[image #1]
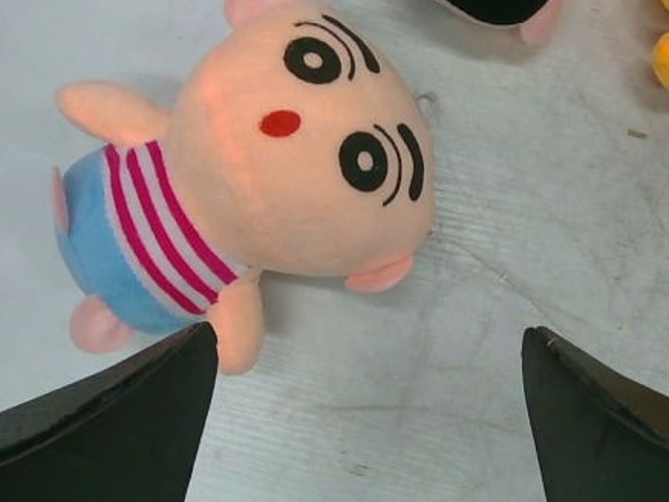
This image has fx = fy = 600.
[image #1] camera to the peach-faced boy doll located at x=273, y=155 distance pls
22.1 centimetres
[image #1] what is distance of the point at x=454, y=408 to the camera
31.1 centimetres
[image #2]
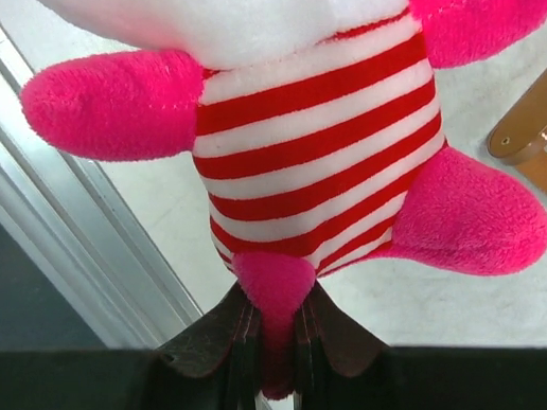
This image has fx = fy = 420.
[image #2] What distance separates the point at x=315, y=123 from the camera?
9.6 centimetres
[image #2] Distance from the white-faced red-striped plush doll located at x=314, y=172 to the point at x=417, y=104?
3.2 centimetres
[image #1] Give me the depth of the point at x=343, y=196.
22.4 centimetres
